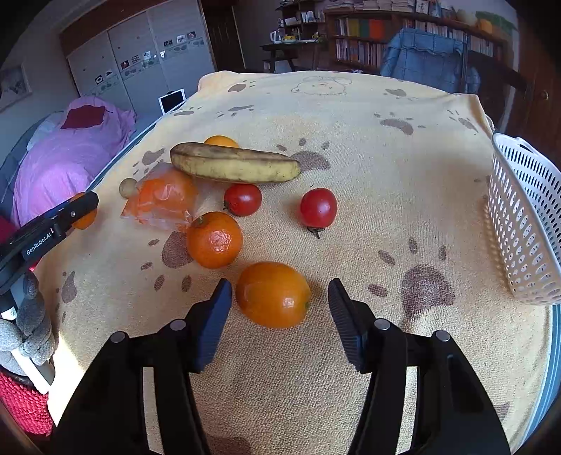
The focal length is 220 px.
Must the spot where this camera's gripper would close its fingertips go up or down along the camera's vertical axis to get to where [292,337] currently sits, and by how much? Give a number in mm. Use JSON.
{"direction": "down", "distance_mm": 27}

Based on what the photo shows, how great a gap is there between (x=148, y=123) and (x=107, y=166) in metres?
1.65

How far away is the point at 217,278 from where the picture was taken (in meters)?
0.15

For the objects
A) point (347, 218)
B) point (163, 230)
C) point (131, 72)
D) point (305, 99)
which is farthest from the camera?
point (131, 72)

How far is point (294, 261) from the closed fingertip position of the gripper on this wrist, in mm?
24

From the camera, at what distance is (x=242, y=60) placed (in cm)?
398.9

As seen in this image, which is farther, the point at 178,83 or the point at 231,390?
the point at 178,83

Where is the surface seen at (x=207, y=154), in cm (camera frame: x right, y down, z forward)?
(-5.1, -5.4, 14.3)

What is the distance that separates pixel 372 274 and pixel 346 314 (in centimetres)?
5.6

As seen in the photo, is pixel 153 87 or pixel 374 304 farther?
pixel 153 87

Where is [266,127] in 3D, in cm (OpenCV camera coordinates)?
(-1.4, -12.8, 24.8)

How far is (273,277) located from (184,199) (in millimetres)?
99

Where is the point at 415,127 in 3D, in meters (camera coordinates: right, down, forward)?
(0.179, -0.133, 0.216)

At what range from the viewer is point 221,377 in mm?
104

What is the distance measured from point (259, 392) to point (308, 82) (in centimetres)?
45.4

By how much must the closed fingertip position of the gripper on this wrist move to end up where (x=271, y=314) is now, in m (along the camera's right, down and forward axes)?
(-0.004, 0.006, -0.027)

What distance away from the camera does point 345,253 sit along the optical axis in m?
0.14

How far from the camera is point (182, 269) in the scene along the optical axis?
155mm

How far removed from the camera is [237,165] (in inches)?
5.83

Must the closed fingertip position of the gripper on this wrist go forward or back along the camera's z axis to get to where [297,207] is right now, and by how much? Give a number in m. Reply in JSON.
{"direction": "forward", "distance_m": 0.045}

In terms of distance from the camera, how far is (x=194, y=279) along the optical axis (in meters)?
0.15

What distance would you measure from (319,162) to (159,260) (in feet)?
0.57

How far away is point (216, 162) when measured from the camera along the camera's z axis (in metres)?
0.14

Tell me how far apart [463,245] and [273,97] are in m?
0.35

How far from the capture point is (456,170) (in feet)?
0.56

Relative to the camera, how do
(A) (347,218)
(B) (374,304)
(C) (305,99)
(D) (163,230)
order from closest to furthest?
(B) (374,304), (A) (347,218), (D) (163,230), (C) (305,99)

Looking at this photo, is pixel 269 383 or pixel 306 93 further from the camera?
pixel 306 93
